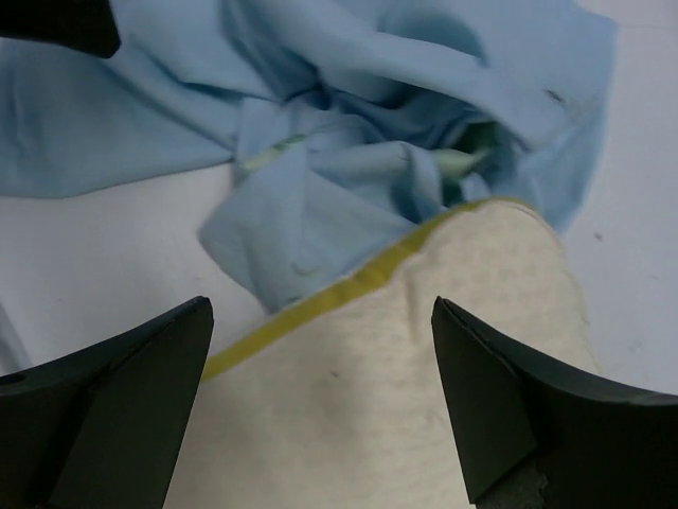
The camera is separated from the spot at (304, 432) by 23cm.
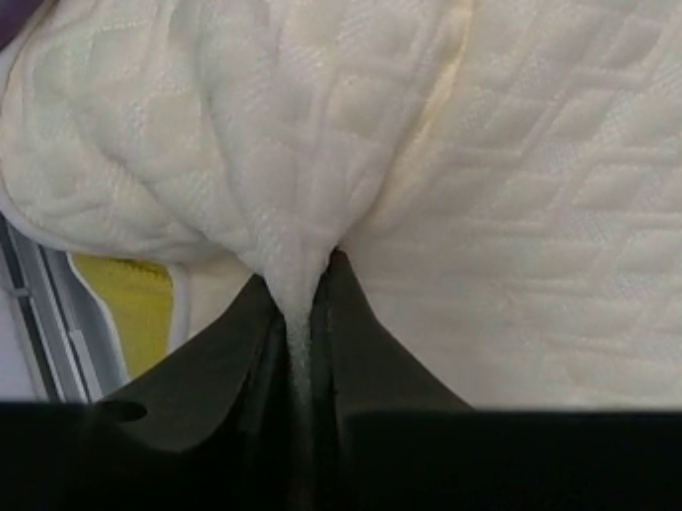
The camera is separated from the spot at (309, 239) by 13cm.
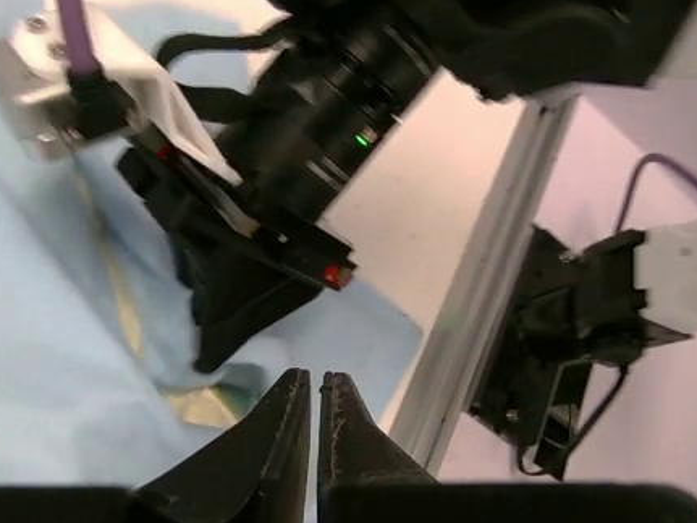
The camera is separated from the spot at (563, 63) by 22cm.
